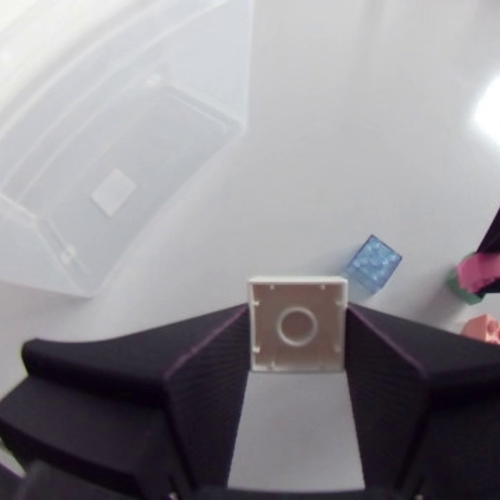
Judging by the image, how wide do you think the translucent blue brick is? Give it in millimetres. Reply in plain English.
Something like 31 mm.
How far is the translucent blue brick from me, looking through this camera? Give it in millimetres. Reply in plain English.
I'd estimate 233 mm.
